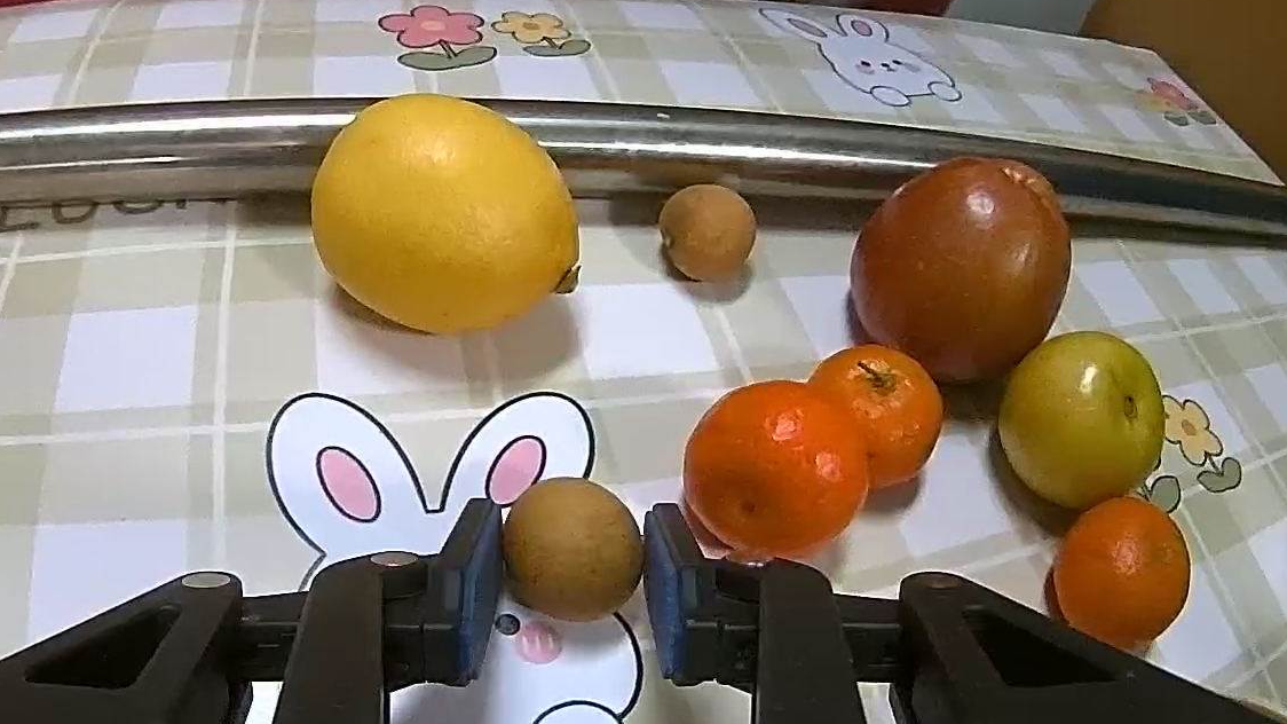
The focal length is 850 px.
Measuring horizontal pixel position from the image's left edge, is the yellow lemon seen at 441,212 nearer to that edge than the small brown fruit seen at 708,222? Yes
Would the yellow lemon be right of centre in a horizontally flipped copy of this image? Yes
Would a computed width ratio of the small brown fruit seen at 708,222 over the yellow lemon below one be a mistake? No
If a gripper carried one of them right in front of its camera, which would leave more of the scene visible, the small brown fruit seen at 708,222 or the yellow lemon? The small brown fruit
